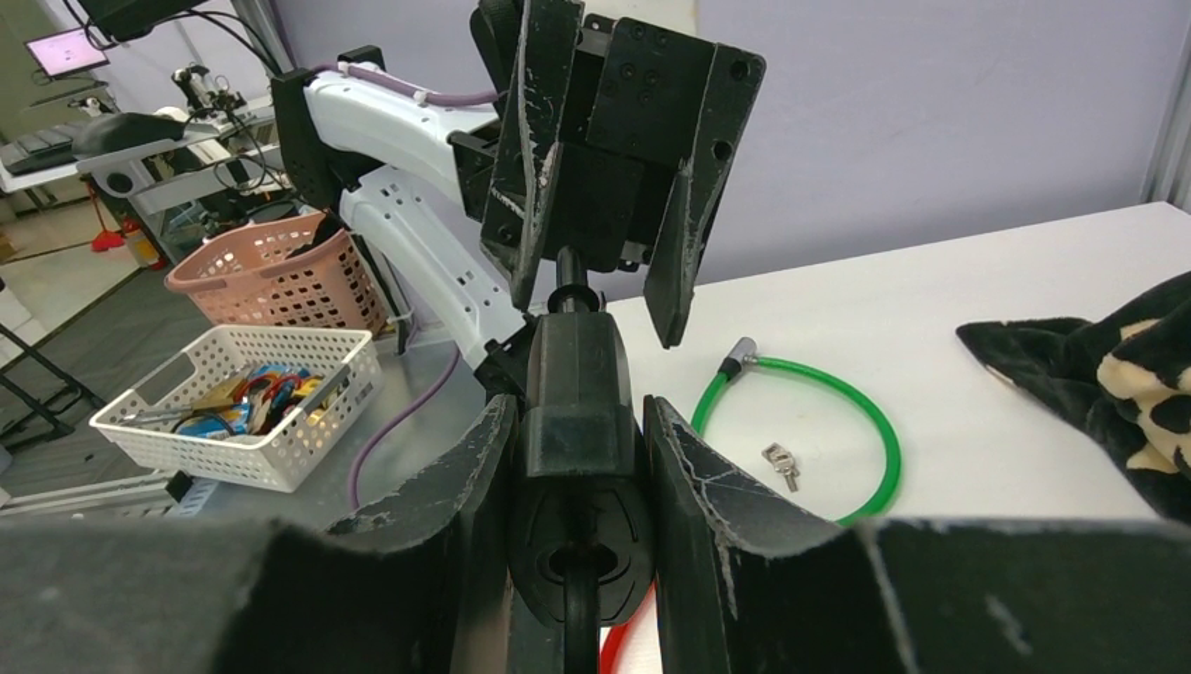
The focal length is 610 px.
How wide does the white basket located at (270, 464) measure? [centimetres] About 30.8 centimetres
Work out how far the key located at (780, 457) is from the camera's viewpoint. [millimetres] About 551 millimetres
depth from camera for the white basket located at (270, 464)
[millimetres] About 634 millimetres
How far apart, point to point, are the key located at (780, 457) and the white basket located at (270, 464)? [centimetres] About 51.6 centimetres
